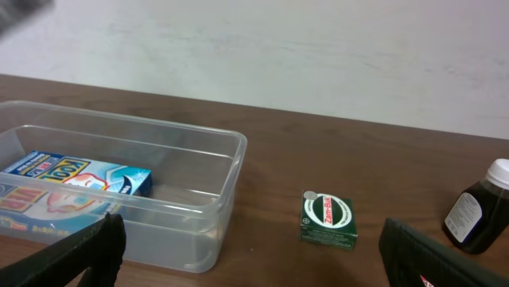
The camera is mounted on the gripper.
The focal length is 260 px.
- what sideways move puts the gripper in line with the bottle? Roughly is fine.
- Right by 0.25 meters.
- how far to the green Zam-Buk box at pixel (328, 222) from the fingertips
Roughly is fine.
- 0.22 meters.
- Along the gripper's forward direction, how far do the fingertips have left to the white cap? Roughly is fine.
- 0.16 meters.
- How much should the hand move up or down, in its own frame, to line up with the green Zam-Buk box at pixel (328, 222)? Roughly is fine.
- Down by 0.13 meters.
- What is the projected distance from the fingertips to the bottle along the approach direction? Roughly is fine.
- 0.15 meters.
